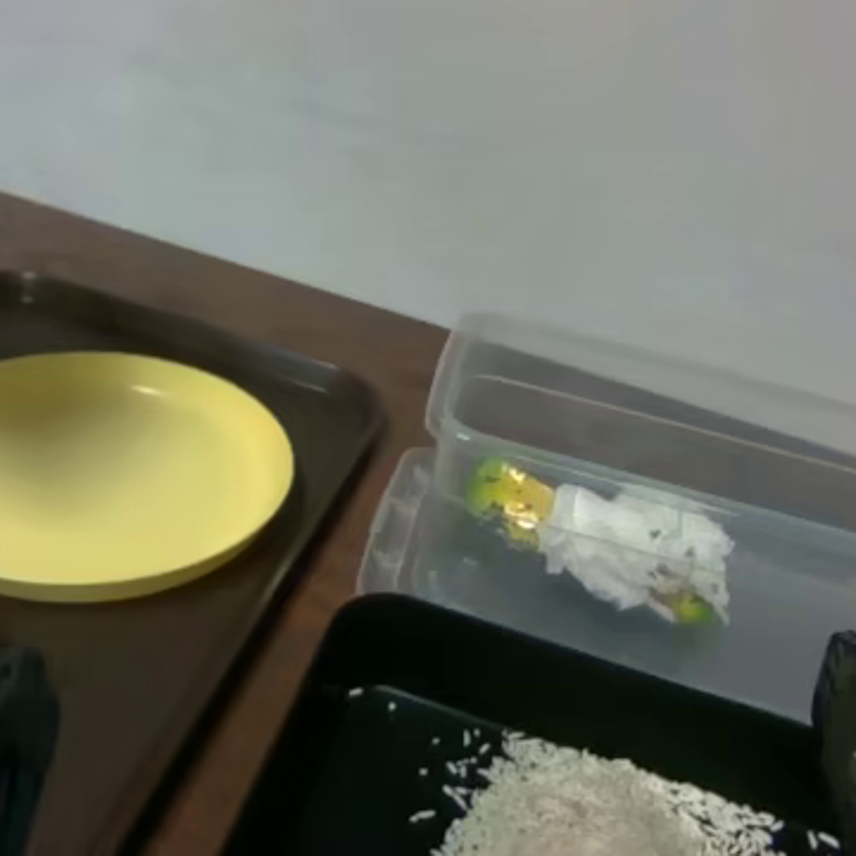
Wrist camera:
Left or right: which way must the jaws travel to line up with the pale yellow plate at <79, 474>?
Left
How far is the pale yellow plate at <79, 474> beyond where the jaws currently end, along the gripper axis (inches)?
10 in
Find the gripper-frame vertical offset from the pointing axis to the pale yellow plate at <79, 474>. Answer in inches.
4 in down
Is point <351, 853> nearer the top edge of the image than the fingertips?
No
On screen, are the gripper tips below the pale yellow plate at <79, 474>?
Yes
